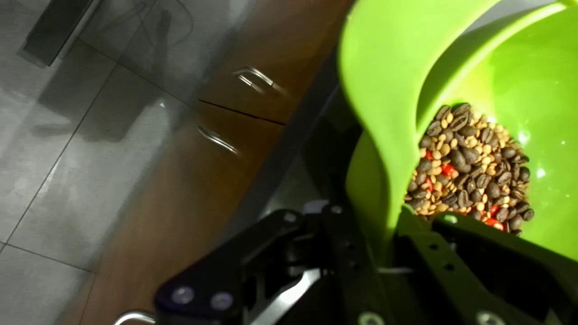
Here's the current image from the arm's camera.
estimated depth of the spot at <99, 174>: 99 cm.
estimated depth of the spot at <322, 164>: 21 cm.
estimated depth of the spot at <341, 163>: 21 cm.
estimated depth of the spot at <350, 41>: 10 cm.
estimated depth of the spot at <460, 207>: 21 cm.
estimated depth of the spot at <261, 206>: 21 cm.
